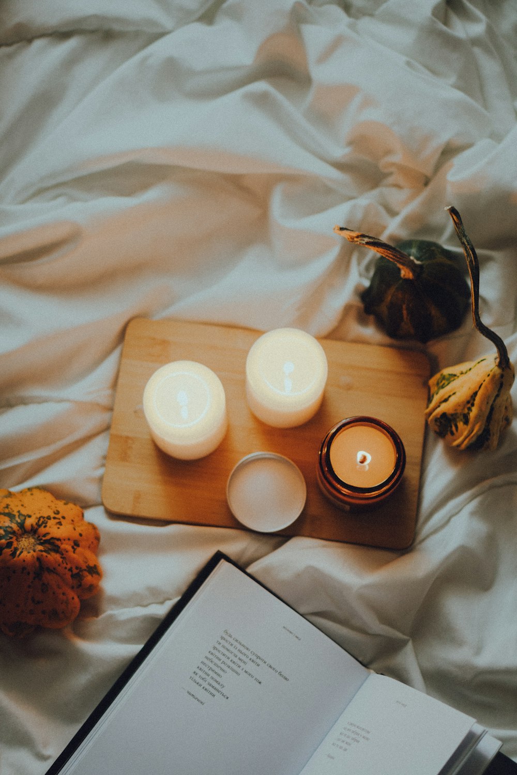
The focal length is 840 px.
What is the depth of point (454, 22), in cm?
81.8
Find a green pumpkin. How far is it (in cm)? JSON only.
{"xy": [413, 287], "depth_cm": 74.1}
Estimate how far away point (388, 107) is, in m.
0.789
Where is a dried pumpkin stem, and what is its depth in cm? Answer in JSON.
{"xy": [475, 288], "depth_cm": 62.3}
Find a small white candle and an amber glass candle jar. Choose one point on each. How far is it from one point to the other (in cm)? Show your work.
Small white candle: pixel (285, 377), depth ≈ 73.4 cm
Amber glass candle jar: pixel (360, 463), depth ≈ 71.5 cm
Difference in the image plane ≈ 9.6 cm
Depth difference = 73.4 − 71.5 = 1.9 cm
Distance = √(difference in the image plane² + depth difference²) = √(9.6² + 1.9²) = 9.8 cm
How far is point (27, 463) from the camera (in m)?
0.773
